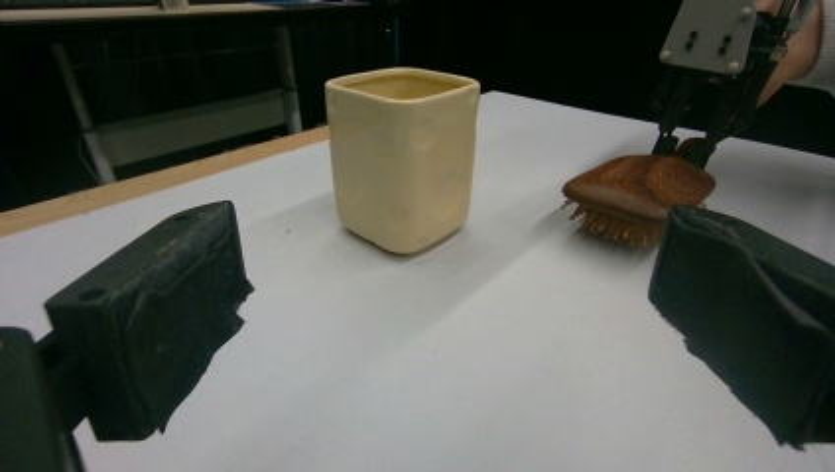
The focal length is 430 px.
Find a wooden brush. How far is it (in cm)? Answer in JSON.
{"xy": [625, 193], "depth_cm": 30.7}
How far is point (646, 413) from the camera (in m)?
0.198
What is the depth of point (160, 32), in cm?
95.2
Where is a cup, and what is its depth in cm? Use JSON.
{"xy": [400, 109], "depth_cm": 24.1}
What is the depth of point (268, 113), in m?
1.813
